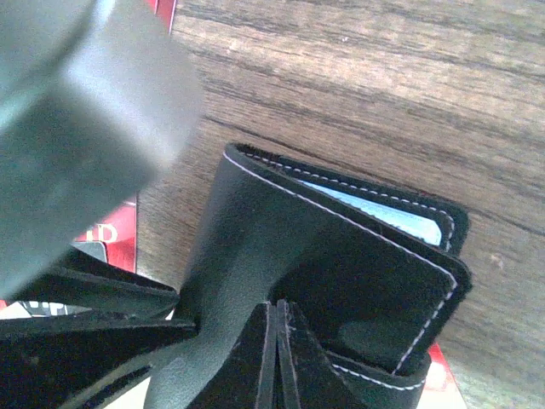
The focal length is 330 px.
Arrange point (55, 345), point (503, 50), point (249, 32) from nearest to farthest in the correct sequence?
point (55, 345) < point (503, 50) < point (249, 32)

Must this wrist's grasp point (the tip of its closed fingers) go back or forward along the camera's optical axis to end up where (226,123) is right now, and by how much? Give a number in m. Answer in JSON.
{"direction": "forward", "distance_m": 0.019}

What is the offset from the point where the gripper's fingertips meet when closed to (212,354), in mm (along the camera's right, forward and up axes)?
(-21, 14, -15)

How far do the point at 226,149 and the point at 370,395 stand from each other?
80 millimetres

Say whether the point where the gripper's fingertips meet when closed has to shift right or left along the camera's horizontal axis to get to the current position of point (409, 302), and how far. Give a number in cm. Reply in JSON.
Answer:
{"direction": "right", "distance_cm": 3.3}

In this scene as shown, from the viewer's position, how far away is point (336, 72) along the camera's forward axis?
101mm

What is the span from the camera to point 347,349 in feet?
0.297

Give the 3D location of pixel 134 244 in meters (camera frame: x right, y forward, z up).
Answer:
(-0.054, 0.132, -0.016)

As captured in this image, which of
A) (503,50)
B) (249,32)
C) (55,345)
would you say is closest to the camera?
(55,345)

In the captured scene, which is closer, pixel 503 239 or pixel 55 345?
pixel 55 345

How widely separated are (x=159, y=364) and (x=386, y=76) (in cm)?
11.1

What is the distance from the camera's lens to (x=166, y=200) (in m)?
0.125

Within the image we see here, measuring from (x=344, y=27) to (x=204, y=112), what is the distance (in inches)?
2.08

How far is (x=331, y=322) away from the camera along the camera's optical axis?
3.60 inches

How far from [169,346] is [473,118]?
0.108 metres

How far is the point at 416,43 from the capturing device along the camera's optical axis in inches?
3.66

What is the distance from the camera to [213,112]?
115mm

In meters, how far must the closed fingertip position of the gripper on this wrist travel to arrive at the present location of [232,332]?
0.019

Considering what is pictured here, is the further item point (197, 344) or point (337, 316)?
point (197, 344)

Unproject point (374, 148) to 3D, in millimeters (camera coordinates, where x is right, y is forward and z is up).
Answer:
(31, 100, 17)

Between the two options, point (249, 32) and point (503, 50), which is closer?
point (503, 50)

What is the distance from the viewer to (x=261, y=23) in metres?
0.107

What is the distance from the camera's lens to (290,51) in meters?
0.104

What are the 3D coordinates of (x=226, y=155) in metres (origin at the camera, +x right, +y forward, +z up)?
(-0.014, 0.102, 0.015)

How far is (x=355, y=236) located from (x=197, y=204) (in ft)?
0.199

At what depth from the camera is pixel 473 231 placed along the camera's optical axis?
0.094 m

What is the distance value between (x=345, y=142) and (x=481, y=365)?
7.7 centimetres
